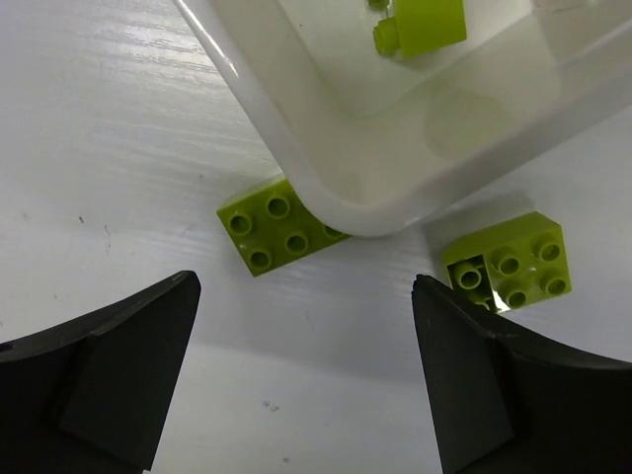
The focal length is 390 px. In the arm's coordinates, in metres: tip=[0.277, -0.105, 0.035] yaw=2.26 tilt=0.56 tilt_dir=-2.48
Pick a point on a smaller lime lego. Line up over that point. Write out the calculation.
Smaller lime lego: pixel (510, 266)
Spot straight below the gripper: (302, 258)
Offset right in the picture ≈ 0.083 m
Offset up in the picture ≈ 0.005 m (measured parallel to the ground, though from here the point appears below the landing spot)
Picture right, in the arm's axes = (cos(yaw), sin(yaw)) = (cos(2.26), sin(2.26)) = (-0.636, 0.772)
Picture up, in the arm's axes = (-sin(yaw), cos(yaw)) = (-0.772, -0.636)
Move = offset right * picture right + offset up * picture up = 0.083 * (-0.636, 0.772) + 0.005 * (-0.772, -0.636) = (-0.057, 0.061) m
Goal = tip + move = (0.277, -0.105) + (-0.057, 0.061) = (0.220, -0.044) m
Distance to move = sqrt((-0.057)^2 + 0.061^2) = 0.083 m
Lined up to begin with (within 0.02 m)? 0.083 >= 0.02, so no
